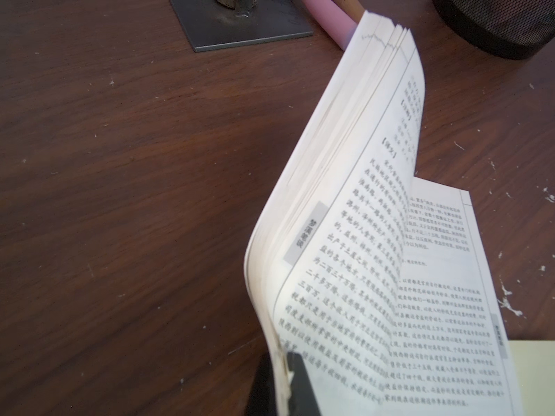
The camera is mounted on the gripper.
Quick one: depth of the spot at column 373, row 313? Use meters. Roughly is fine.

About 0.12 m.

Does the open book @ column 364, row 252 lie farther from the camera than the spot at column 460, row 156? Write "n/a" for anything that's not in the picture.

no

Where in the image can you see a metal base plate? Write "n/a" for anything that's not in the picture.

column 239, row 25

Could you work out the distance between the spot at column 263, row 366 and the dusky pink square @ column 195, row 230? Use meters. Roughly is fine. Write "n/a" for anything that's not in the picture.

n/a

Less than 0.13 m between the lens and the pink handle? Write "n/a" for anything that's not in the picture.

no

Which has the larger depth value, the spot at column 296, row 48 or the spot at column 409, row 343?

The spot at column 296, row 48, it's more distant.

